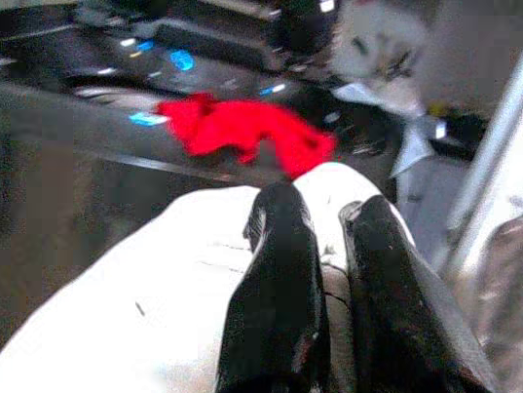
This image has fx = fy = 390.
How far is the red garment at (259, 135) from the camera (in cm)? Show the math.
Physical size ≈ 18.7 cm
Opposite edges: (159, 112), (332, 152)
Size in the image = √((332 − 159)² + (152 − 112)²) = 178 px
Depth = focal length × physical size / size in the image = 390 × 18.7 / 178 = 41.0 cm
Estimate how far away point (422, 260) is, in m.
0.072
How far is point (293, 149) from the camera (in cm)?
42.7
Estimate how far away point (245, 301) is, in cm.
6.3
